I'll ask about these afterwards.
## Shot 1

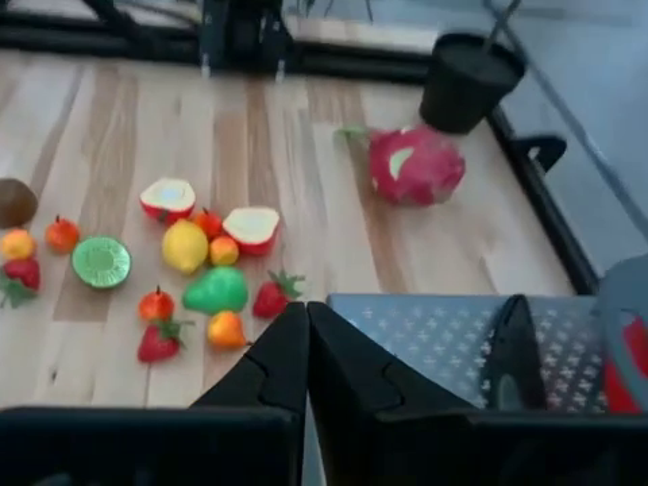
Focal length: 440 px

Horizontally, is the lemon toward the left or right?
left

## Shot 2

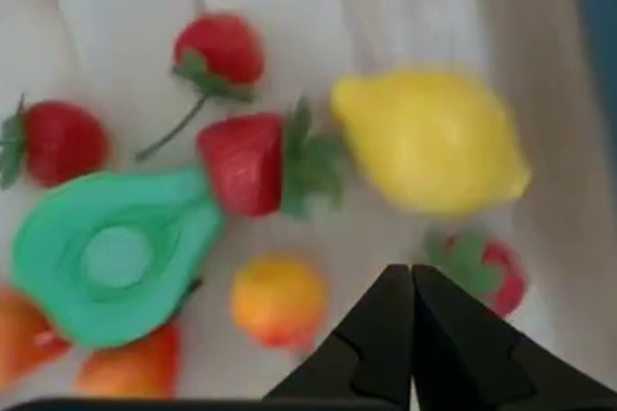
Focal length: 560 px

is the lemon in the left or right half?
right

